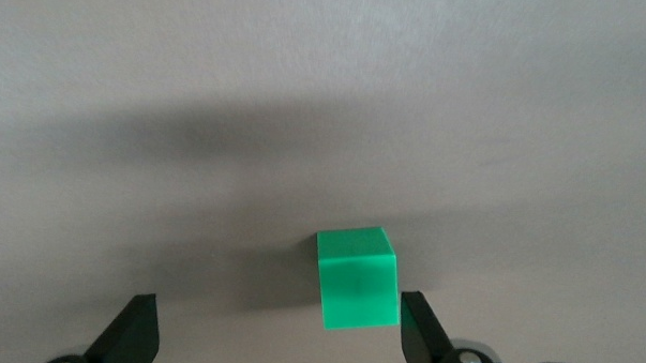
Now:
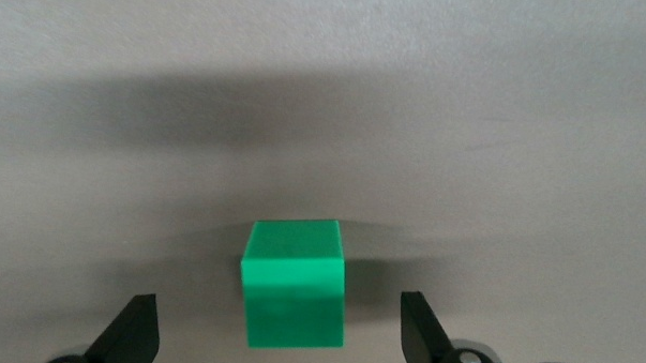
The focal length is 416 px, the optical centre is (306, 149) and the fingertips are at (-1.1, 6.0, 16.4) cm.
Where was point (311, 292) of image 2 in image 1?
[371, 281]
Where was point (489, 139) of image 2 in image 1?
[497, 154]
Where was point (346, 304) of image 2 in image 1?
[398, 289]
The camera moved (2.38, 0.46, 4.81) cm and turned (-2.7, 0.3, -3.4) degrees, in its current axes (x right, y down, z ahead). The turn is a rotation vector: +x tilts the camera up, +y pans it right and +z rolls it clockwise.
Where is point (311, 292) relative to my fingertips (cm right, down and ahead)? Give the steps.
Same point in image 1: (371, 281)
Lens distortion: small
With the camera's turn undone = (371, 281) rotated by (2.7, -0.3, 3.4) degrees = (361, 263)
Shift in x = 361 − 311 = 50 px
Pixels from centre = 361 − 306 = 55 px
Depth = (focal length × move right − pixels from centre × move ahead) / shift = (416 × 2.38 − 55 × 4.81) / 50 = (990.08 − 264.55) / 50 = 725.53 / 50 = 14.5 cm
Right of the camera = (x − centre x) × depth / focal length = (311 − 306) × 14.5 / 416 = 0.2 cm
Down from the camera = (y − centre y) × depth / focal length = (292 − 149) × 14.5 / 416 = 5.0 cm
From the fingertips = (right, down, depth) − fingertips = (0.2, 5.0, 14.5) − (-1.1, 6.0, 16.4) = (1.3, -1.0, -1.9) cm
Would the fingertips close on that exact spot? maybe
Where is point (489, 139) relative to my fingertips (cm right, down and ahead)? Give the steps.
Same point in image 1: (497, 154)
Lens distortion: small
With the camera's turn undone = (497, 154) rotated by (2.7, -0.3, 3.4) degrees = (494, 146)
Shift in y = 146 − 139 = 7 px, too small to triangulate
Estimated depth ≈ 15.9 cm
Right of the camera = (x − centre x) × depth / focal length = (489 − 306) × 15.9 / 416 = 7.0 cm
Down from the camera = (y − centre y) × depth / focal length = (139 − 149) × 15.9 / 416 = -0.4 cm
From the fingertips = (right, down, depth) − fingertips = (7.0, -0.4, 15.9) − (-1.1, 6.0, 16.4) = (8.1, -6.4, -0.5) cm
Would the fingertips close on that exact spot? no
